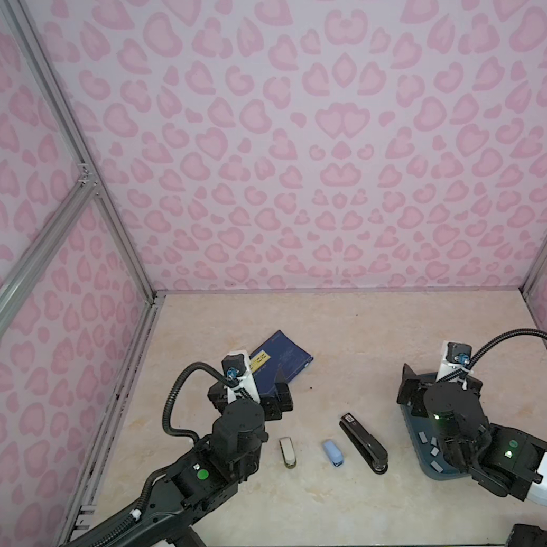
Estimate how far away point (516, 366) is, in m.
1.06
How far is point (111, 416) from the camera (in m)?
1.01
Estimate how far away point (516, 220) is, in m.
1.08
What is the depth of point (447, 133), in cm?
90.9
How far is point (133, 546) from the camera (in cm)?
47.7
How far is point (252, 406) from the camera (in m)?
0.56
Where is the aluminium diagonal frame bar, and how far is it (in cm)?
(6, 304), 67.3 cm
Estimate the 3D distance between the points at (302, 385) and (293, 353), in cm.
9.7
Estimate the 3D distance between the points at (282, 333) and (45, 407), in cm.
56.5
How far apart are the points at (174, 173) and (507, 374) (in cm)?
99.6
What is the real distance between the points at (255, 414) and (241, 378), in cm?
8.3
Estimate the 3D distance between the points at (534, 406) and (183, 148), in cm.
105.2
